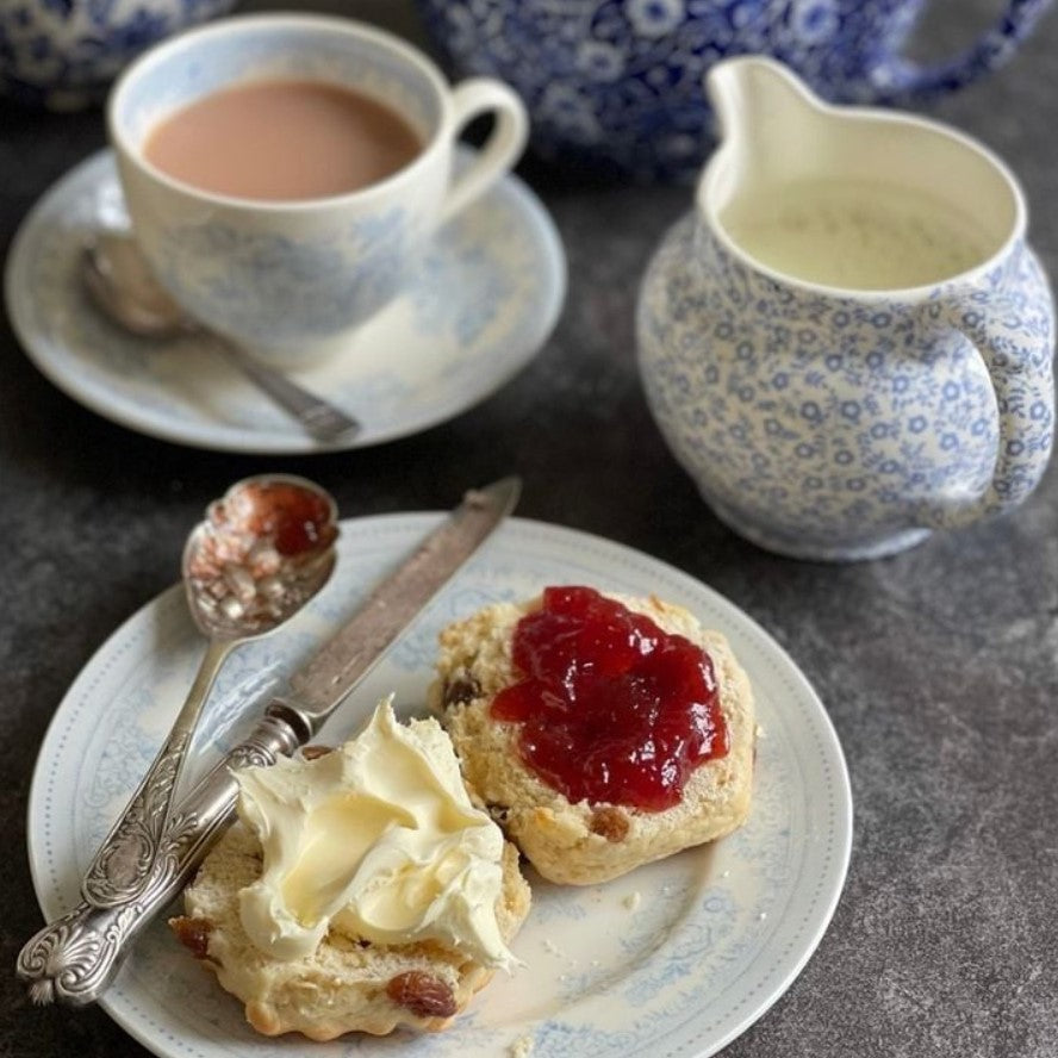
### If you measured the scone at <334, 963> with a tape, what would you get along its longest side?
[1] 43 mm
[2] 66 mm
2

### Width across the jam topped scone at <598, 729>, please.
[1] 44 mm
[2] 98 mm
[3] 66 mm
3

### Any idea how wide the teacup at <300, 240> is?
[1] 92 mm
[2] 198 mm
1

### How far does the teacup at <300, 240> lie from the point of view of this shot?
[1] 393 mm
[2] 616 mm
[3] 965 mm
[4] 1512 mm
2

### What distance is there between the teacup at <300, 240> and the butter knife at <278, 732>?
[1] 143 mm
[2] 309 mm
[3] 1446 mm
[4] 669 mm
1

